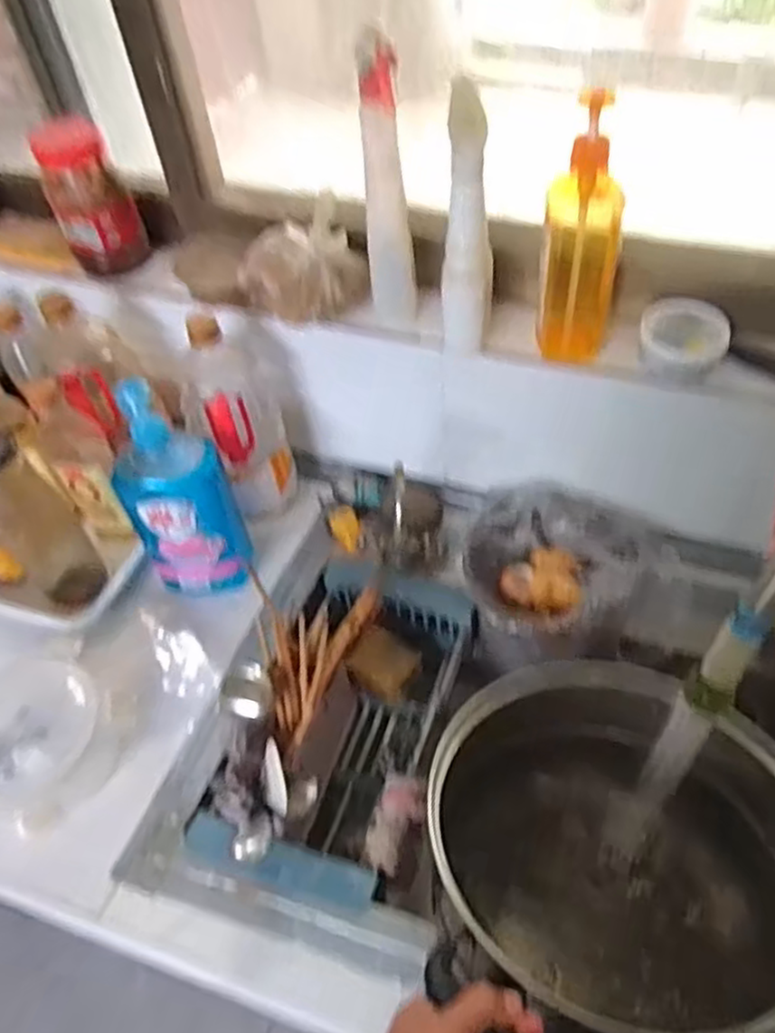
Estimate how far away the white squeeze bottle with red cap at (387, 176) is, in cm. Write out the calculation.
Edges: (374, 25), (395, 327)
Actual span ≈ 30.6 cm
Span in pixels = √((395 - 374)² + (327 - 25)²) = 303 px
Focal length ≈ 720 px
Depth = focal length × actual span / span in pixels = 720 × 30.6 / 303 = 72.7 cm
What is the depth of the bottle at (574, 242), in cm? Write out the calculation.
Edges: (593, 86), (573, 364)
Actual span ≈ 27.6 cm
Span in pixels = √((593 - 573)² + (364 - 86)²) = 279 px
Depth = focal length × actual span / span in pixels = 720 × 27.6 / 279 = 71.2 cm
